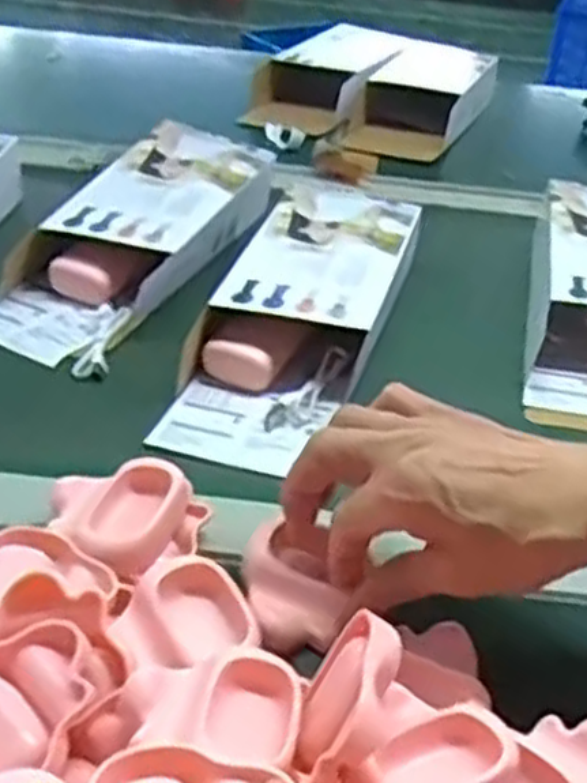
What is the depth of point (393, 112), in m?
0.973
